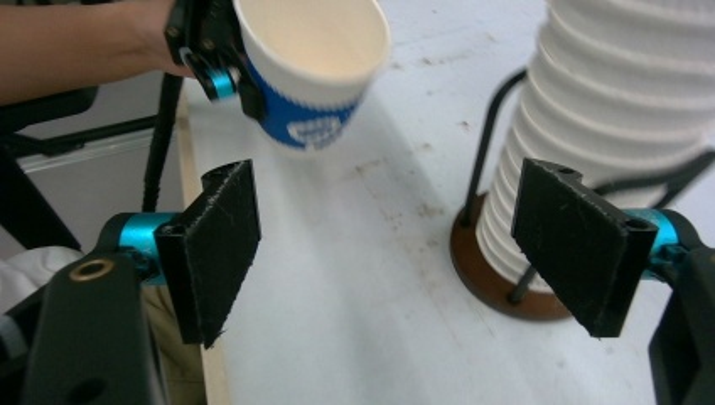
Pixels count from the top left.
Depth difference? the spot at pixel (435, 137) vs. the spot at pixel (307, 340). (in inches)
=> Approx. 4.5 inches
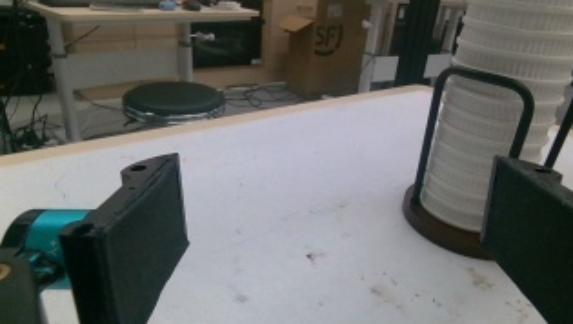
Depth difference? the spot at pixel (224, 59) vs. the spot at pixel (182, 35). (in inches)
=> Approx. 35.3 inches
